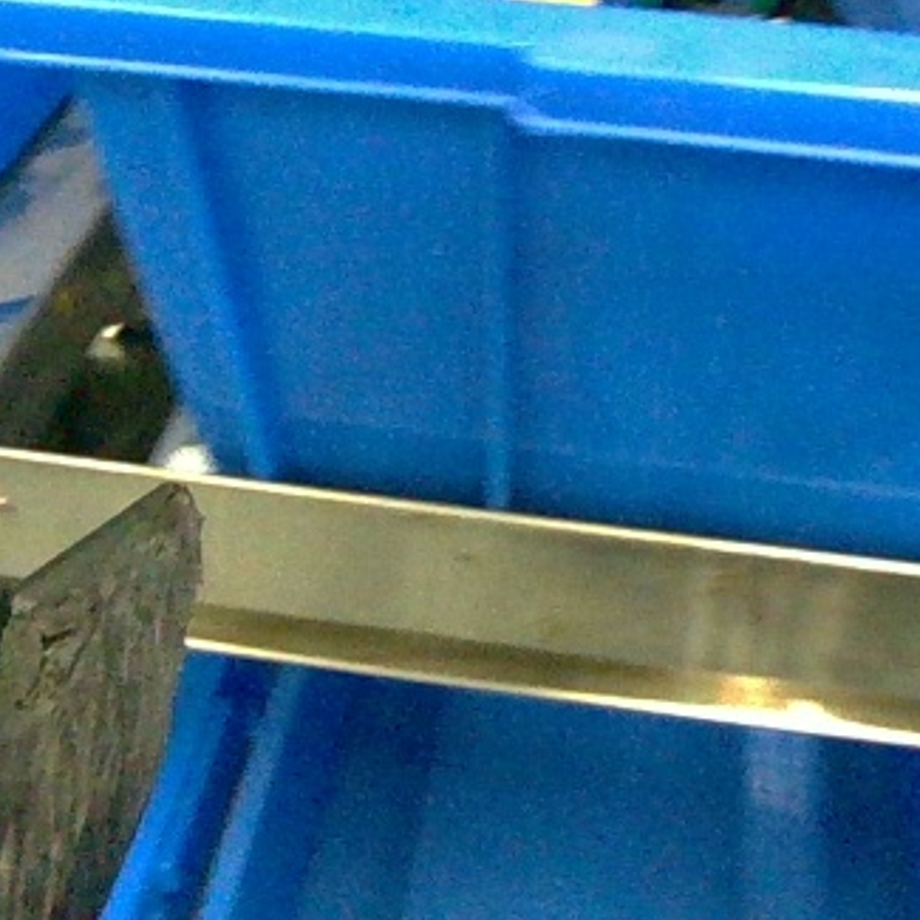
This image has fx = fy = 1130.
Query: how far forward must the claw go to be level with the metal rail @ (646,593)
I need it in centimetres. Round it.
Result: 13 centimetres
